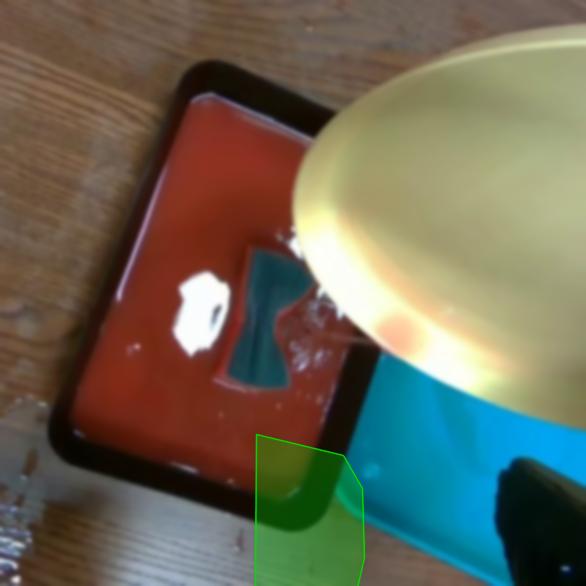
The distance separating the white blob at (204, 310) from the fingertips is 27.1cm.
